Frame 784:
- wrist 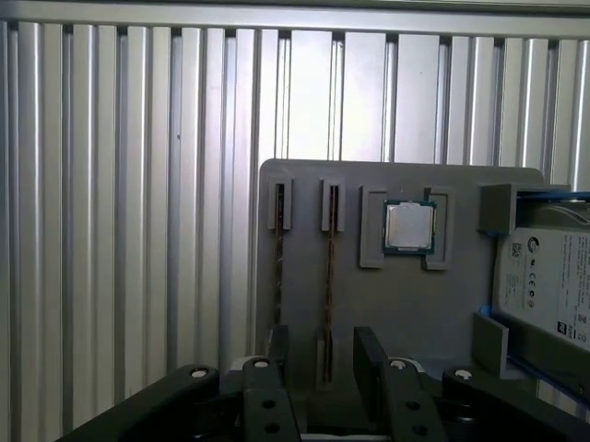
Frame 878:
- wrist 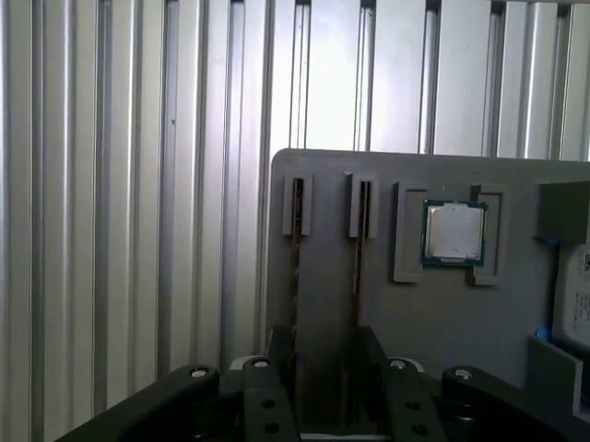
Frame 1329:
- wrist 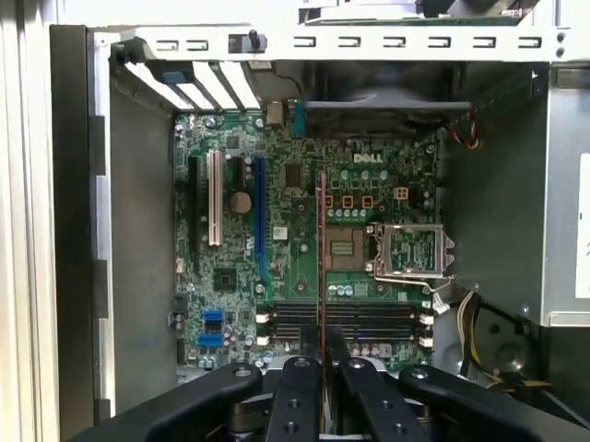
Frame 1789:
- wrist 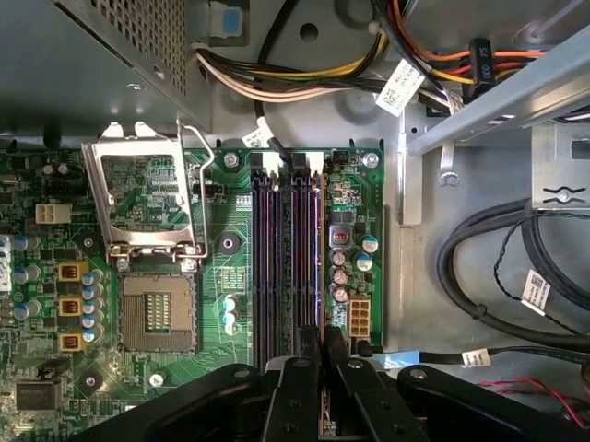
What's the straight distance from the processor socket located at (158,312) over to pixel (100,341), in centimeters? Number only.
3.6
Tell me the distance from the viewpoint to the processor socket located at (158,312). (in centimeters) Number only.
19.3
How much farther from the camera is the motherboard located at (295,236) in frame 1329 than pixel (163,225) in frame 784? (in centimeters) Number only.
7.4
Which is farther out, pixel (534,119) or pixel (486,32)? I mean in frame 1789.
pixel (486,32)
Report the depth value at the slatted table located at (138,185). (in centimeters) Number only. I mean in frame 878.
22.3
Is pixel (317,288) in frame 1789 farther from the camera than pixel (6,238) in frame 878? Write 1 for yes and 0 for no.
0
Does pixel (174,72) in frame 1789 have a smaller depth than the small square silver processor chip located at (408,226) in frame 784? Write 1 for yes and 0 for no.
1
